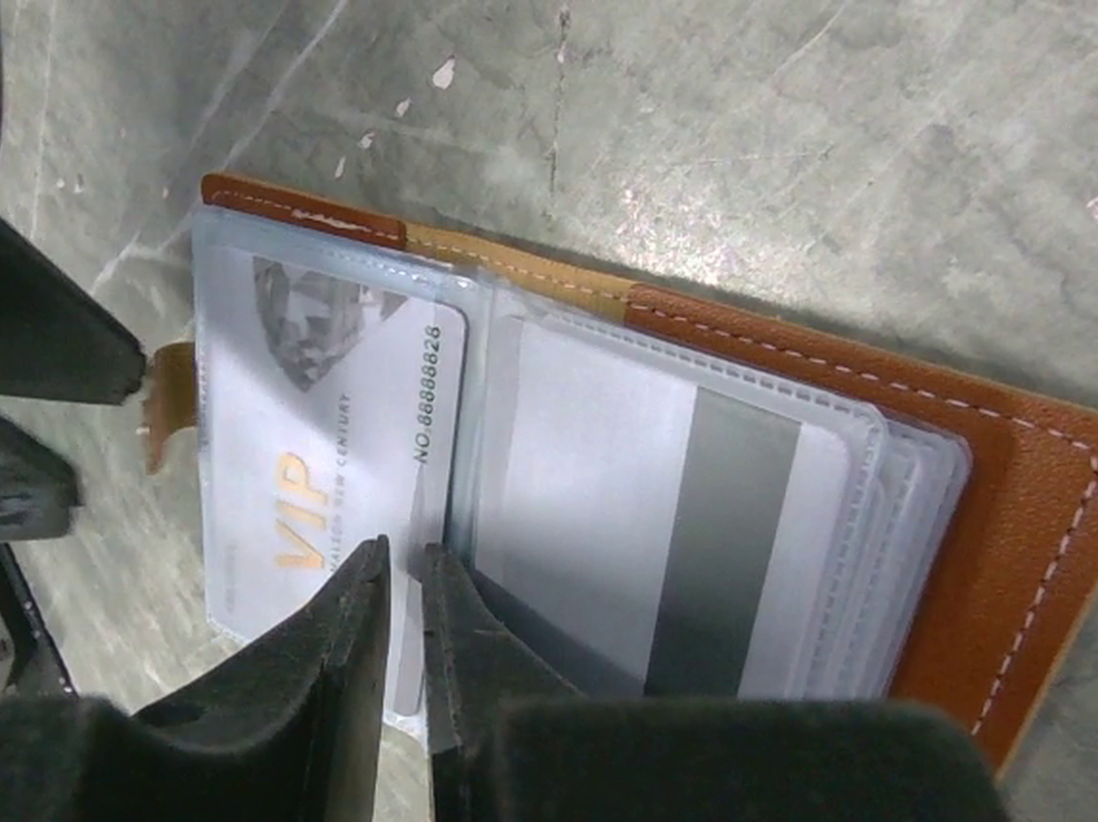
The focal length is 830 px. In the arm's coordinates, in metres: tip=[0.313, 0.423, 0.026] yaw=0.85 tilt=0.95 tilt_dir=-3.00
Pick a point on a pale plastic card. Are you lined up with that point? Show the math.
Pale plastic card: pixel (328, 451)
Where the gripper would land, going straight down: (447, 543)
Error right in the picture: about -0.017 m
Error up in the picture: about 0.017 m
Picture right, in the arm's axes = (cos(yaw), sin(yaw)) = (cos(0.85), sin(0.85)) = (0.660, 0.751)
Picture up, in the arm's axes = (-sin(yaw), cos(yaw)) = (-0.751, 0.660)
Move = error right * picture right + error up * picture up = -0.017 * (0.660, 0.751) + 0.017 * (-0.751, 0.660) = (-0.024, -0.002) m
New position = tip + move = (0.313, 0.423) + (-0.024, -0.002) = (0.289, 0.421) m
Length of the move = sqrt((-0.024)^2 + (-0.002)^2) = 0.024 m
Lined up (within 0.02 m)? 0.024 >= 0.02, so no
